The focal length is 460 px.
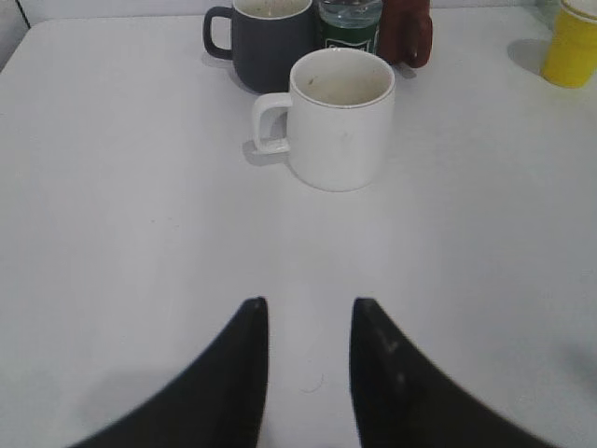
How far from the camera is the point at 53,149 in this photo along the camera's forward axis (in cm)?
42.5

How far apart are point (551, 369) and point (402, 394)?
0.871 feet

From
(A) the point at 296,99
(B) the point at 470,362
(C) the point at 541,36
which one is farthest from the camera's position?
(C) the point at 541,36

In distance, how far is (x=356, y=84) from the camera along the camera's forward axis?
395mm

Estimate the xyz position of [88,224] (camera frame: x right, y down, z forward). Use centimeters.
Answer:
(-16.7, 1.3, 36.6)

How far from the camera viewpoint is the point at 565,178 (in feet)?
1.309

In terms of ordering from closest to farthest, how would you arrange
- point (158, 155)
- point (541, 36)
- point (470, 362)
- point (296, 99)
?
1. point (470, 362)
2. point (296, 99)
3. point (158, 155)
4. point (541, 36)

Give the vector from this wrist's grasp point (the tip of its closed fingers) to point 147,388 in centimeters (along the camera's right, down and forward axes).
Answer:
(-9.4, 7.8, 16.1)

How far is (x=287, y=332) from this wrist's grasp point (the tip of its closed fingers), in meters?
0.192

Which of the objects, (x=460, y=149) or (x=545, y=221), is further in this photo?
(x=460, y=149)

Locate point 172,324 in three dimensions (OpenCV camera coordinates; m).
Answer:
(-0.085, 0.078, 0.309)

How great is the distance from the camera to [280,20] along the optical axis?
0.421m

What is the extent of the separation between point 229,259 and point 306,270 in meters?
0.058

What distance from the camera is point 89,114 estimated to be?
1.508 feet

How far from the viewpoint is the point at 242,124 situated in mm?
450

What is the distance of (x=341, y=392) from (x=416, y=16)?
36.7 centimetres

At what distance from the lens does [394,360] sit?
86 mm

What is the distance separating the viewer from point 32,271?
0.337 meters

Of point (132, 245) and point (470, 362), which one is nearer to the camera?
point (470, 362)

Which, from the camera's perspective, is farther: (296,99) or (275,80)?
(275,80)

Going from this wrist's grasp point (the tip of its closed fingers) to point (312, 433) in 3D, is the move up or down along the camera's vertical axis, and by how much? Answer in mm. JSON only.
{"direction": "down", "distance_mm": 97}

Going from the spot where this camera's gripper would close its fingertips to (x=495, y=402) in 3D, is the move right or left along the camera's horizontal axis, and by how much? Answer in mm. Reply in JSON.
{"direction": "right", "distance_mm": 115}

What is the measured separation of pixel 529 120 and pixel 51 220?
441 mm

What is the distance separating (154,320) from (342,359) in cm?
12.8

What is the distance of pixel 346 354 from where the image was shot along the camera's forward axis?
0.295 meters

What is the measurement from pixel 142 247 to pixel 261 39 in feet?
0.727

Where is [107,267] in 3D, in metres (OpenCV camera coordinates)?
(-0.140, 0.043, 0.339)
